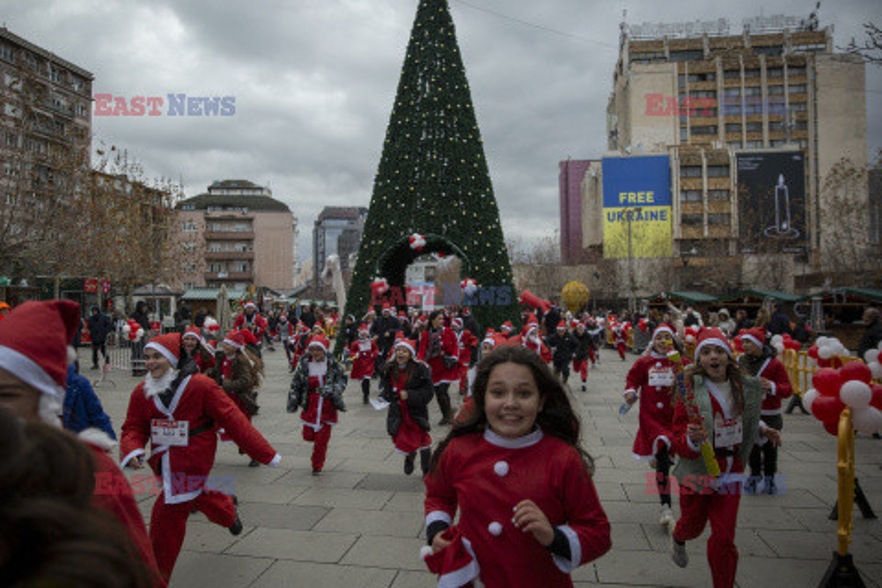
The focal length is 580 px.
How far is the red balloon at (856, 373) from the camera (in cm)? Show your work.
Edges: (840, 369), (871, 373)
True size ~ 20.2 cm
Size in pixels = sqrt((871 - 840)**2 + (373 - 369)**2) = 31 px
Depth = focal length * true size / size in pixels = 580 * 20.2 / 31 = 377.9 cm
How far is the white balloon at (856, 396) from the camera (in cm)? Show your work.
Edges: (839, 395), (872, 395)
True size ~ 20.4 cm
Size in pixels = 872 - 839 = 33 px
Depth = focal length * true size / size in pixels = 580 * 20.4 / 33 = 358.5 cm
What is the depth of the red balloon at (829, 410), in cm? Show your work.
Edges: (810, 407), (844, 407)
True size ~ 22.4 cm
Size in pixels = 844 - 810 = 34 px
Depth = focal length * true size / size in pixels = 580 * 22.4 / 34 = 382.1 cm
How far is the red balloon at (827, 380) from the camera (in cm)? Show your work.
Edges: (812, 381), (842, 381)
True size ~ 20.1 cm
Size in pixels = 842 - 812 = 30 px
Depth = focal length * true size / size in pixels = 580 * 20.1 / 30 = 388.6 cm
